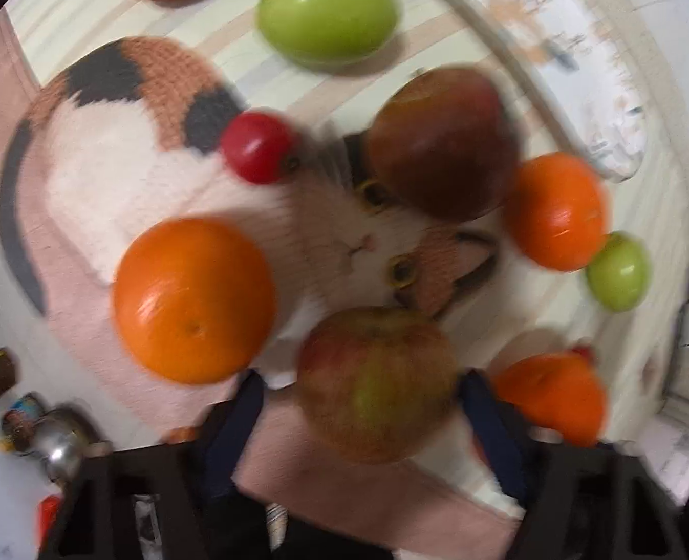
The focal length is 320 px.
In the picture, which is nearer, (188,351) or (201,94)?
(188,351)

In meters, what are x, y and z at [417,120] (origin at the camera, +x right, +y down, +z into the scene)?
(0.023, -0.053, 0.092)

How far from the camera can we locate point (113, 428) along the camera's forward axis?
130mm

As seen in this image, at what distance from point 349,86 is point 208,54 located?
2.93 inches

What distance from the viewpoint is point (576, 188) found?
0.12 metres

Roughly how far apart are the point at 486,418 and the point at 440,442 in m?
0.10

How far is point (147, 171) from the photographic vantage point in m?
0.12

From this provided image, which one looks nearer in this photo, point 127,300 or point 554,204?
point 127,300

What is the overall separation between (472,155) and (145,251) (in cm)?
10.9

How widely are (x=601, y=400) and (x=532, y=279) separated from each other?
88 millimetres

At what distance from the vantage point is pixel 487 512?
0.20 metres

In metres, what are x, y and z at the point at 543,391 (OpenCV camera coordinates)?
(0.095, 0.053, 0.122)

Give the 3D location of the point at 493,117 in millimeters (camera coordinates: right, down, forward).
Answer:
(48, -53, 84)

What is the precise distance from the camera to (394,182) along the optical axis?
4.35 inches

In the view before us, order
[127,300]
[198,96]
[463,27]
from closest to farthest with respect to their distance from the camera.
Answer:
[127,300] < [198,96] < [463,27]

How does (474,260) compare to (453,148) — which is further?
(474,260)

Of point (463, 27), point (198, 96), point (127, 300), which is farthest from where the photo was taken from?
point (463, 27)

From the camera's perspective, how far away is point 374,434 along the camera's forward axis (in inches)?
3.87

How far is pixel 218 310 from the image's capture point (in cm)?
9.2

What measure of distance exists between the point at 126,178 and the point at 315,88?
99 millimetres

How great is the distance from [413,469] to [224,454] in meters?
0.14

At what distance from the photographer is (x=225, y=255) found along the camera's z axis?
95 millimetres

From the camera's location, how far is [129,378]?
0.420 ft
